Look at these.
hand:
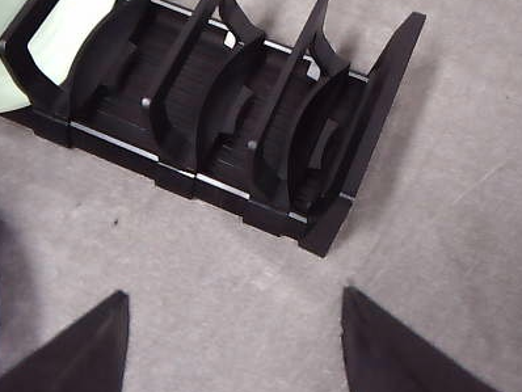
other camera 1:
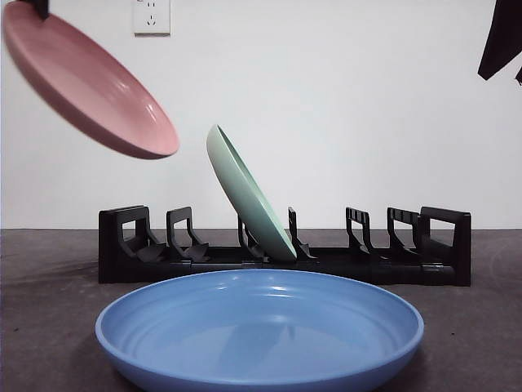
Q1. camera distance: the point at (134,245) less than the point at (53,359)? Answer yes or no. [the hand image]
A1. no

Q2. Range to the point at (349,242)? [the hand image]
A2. roughly 34.1 centimeters

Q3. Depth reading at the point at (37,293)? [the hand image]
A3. roughly 31.7 centimeters

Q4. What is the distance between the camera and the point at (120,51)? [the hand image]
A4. roughly 36.1 centimeters

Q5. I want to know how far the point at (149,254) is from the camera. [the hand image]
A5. roughly 33.0 centimeters

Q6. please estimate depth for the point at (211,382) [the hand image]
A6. roughly 30.6 centimeters

